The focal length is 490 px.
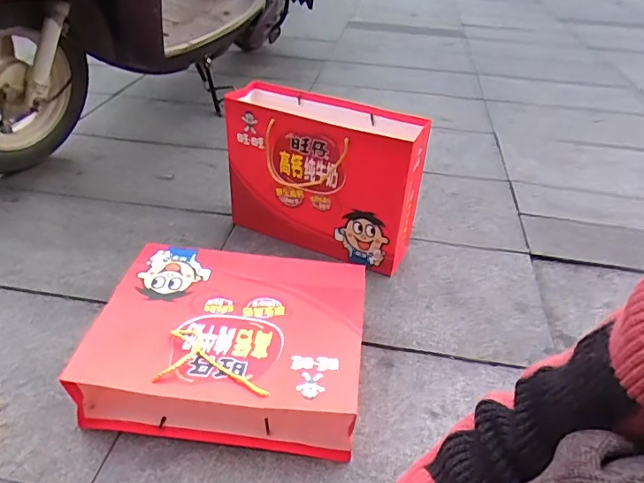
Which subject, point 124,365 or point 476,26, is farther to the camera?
point 476,26

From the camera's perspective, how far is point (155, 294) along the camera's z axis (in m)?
0.70

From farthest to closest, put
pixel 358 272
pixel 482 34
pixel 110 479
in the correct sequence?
1. pixel 482 34
2. pixel 358 272
3. pixel 110 479

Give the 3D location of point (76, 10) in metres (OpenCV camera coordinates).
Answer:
(-0.504, -0.475, 1.014)

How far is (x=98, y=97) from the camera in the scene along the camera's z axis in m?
1.47

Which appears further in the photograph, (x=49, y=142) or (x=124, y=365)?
(x=49, y=142)

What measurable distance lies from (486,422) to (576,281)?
0.67m

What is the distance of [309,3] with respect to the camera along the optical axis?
2205 mm

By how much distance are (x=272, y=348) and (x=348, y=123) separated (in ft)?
1.49

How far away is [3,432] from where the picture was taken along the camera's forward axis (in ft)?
2.04

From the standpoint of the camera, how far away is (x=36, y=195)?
1046 millimetres

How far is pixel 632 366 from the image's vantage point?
0.840ft

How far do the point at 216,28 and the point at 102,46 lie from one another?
1.083ft

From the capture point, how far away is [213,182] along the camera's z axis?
1151 mm

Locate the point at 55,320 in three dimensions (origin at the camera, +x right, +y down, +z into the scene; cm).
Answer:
(-41.8, 12.4, 77.4)

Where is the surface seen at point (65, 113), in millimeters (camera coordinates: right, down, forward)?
(-605, -301, 1162)

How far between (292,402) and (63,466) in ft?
0.95

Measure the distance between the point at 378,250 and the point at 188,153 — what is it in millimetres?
626

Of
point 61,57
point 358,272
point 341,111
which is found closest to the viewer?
point 358,272

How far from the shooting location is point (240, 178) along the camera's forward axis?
939 mm

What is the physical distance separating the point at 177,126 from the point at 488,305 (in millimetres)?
1037

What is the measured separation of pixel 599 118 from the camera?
1523mm

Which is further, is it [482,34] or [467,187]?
[482,34]
